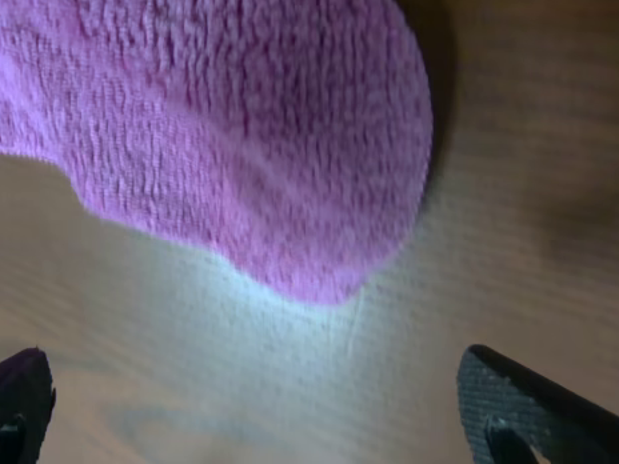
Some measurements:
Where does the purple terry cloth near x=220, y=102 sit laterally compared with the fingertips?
0.7 centimetres to the left
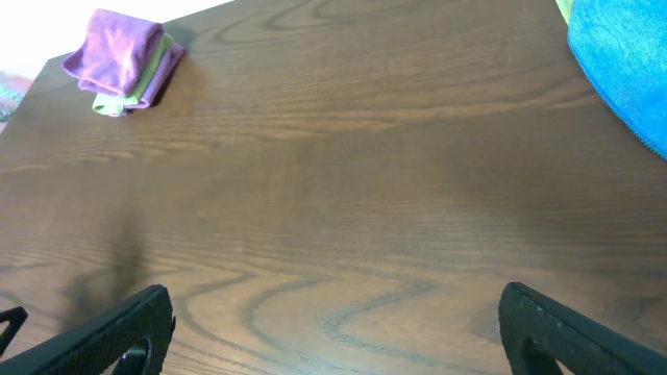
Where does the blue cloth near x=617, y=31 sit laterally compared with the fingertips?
28.0 centimetres to the right
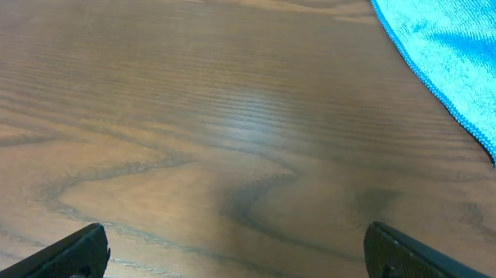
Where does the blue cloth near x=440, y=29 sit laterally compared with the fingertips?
20.1 centimetres to the right
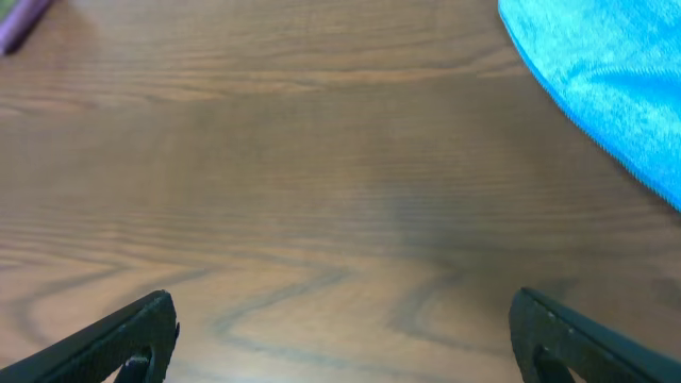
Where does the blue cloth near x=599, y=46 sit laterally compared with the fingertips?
22.3 centimetres to the right
